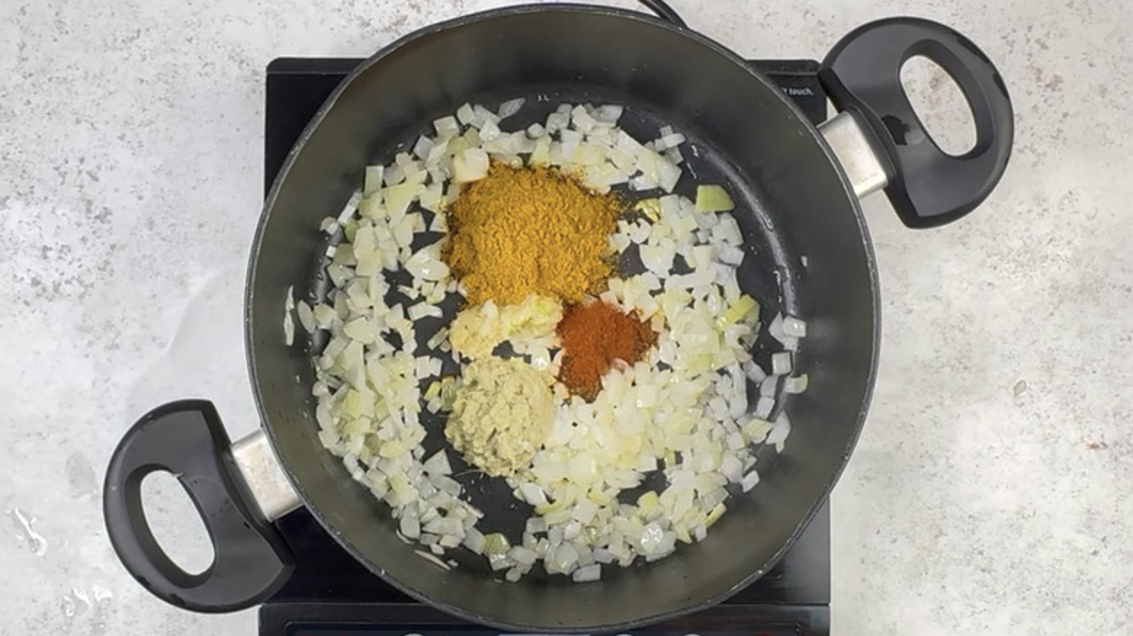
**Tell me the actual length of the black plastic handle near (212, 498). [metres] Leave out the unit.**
0.089

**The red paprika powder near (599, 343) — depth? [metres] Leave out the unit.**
0.708

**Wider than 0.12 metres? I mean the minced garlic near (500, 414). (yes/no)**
no

